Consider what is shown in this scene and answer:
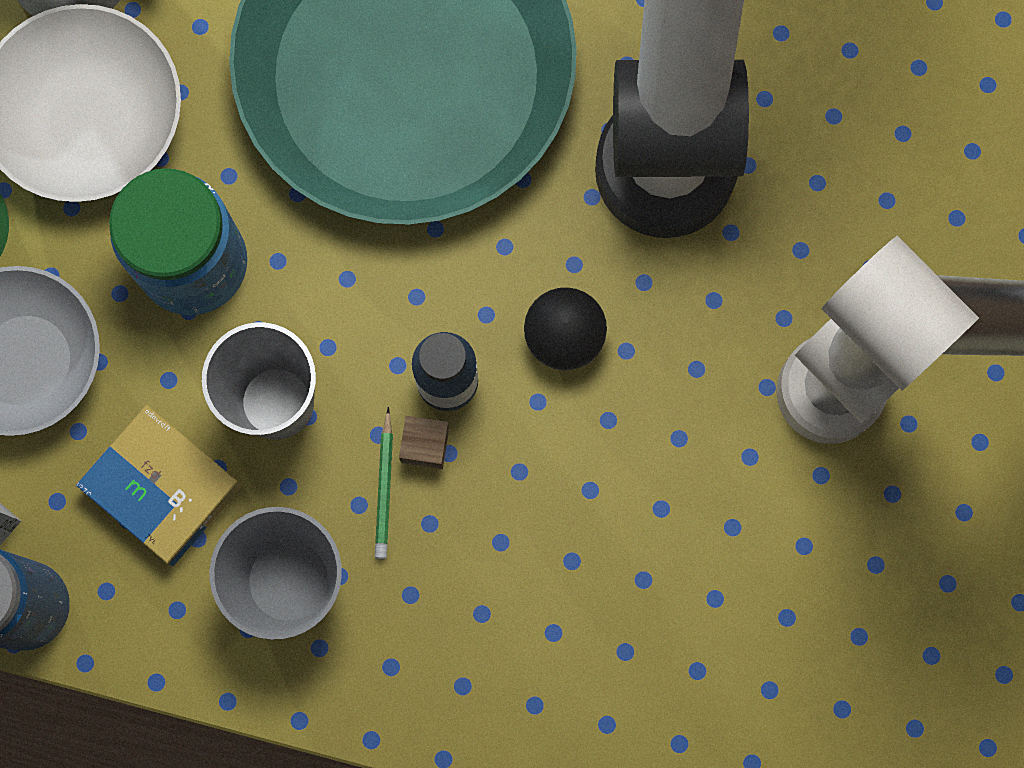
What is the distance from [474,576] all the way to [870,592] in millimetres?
270

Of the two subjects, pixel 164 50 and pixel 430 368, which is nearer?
pixel 430 368

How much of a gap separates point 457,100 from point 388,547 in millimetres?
320

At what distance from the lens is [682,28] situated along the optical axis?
46.27 inches

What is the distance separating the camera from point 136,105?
1438mm

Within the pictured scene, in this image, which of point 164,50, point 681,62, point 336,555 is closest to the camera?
point 681,62

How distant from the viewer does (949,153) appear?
1.435 metres

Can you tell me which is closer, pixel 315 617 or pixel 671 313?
pixel 315 617

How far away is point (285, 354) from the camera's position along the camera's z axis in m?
1.364

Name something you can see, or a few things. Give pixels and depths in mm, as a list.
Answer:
- pencil [384, 489]: 1389 mm
- cup [260, 381]: 1405 mm

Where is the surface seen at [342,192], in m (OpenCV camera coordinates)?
(-0.118, -0.134, 1.416)

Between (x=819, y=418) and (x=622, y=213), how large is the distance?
0.640ft

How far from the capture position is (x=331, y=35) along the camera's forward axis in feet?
4.746

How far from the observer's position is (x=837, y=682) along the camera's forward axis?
1.374 m

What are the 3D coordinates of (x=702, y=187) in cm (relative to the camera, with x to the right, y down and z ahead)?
(13.1, -13.5, 139.6)

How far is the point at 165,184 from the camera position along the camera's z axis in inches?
51.61

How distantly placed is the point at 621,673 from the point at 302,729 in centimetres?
21.9

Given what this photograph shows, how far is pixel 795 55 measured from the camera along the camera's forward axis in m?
1.447
